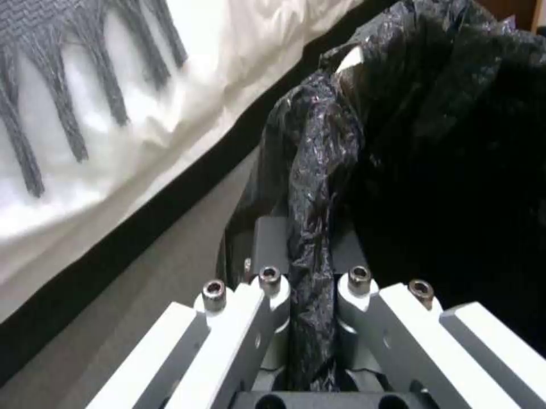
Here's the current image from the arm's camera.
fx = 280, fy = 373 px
Q: Less than 10cm between the lens and pixel (111, 144)? (Y/N)
A: N
Q: What's the as-the-crow-flies distance from pixel (207, 274) to pixel (146, 273)? Answer in a sentence.
A: The distance of pixel (207, 274) from pixel (146, 273) is about 12.9cm.
Q: Out of pixel (207, 274) and pixel (390, 332), which is closer in? Answer in a sentence.
A: Between pixel (207, 274) and pixel (390, 332), the one closer to the camera is pixel (390, 332).
Q: depth of pixel (37, 59)
Answer in a sentence.
A: From the viewpoint of this photo, pixel (37, 59) is 27.9cm away.
Q: distance between pixel (98, 147) and pixel (37, 59)? Answer in a sentence.
A: Pixel (98, 147) and pixel (37, 59) sit about 8.1cm from each other.
